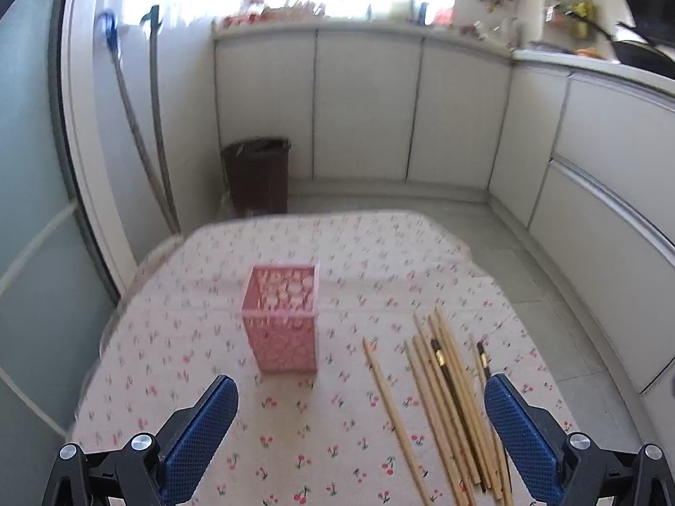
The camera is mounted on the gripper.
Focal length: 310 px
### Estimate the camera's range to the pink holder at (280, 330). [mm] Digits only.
283

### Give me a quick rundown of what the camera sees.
A table with a pale floral cover holds a pink open-top container and a group of chopsticks, mostly light wood with a couple of dark ones. Two blue-padded gripper fingers show at the bottom edge. Behind the table is a kitchen with white cabinets, a dark bin and some long poles on the left.

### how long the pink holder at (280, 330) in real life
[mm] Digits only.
123

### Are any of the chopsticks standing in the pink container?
No, none visible in it.

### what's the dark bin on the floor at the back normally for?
It's normally used for holding trash.

